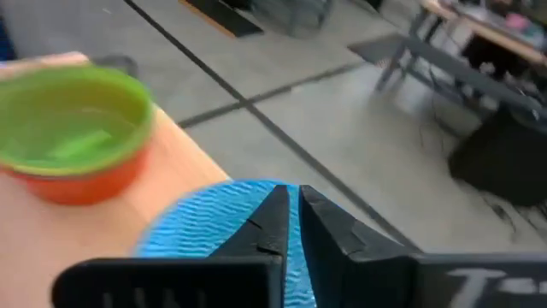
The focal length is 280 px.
closer: the surface at <485, 62> or the surface at <367, 44>: The surface at <485, 62>
nearest to cam (the surface at <431, 71>|the surface at <402, 194>): The surface at <402, 194>
the surface at <141, 18> to the surface at <402, 194> dist: 2.64 m
the surface at <141, 18> range from camera: 2.53 m
the surface at <482, 204> / the surface at <202, 37> distance: 2.61 m
depth reading for the surface at <202, 37>: 2.56 m
